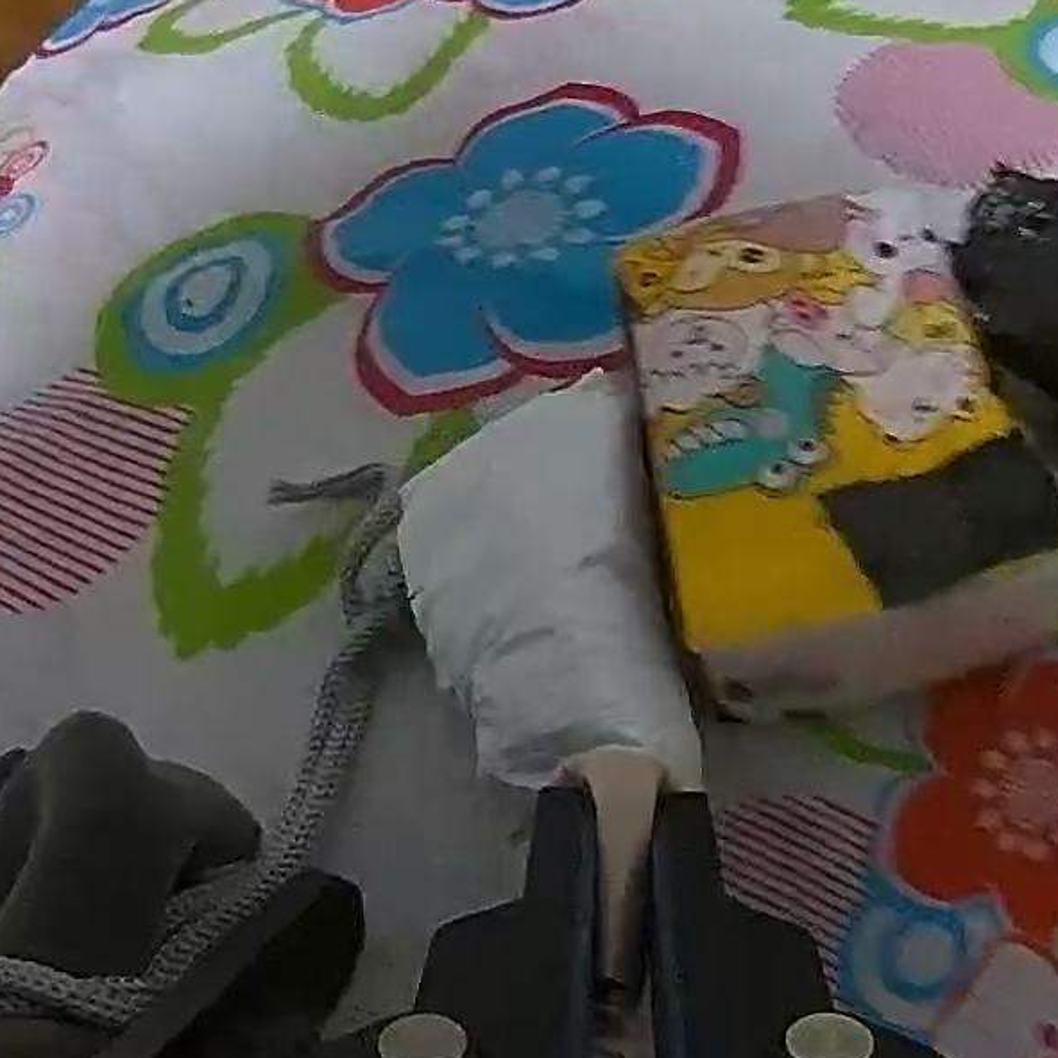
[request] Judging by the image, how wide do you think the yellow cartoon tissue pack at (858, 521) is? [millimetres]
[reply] 48 millimetres.
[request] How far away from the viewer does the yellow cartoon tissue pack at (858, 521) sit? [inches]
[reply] 5.2 inches.
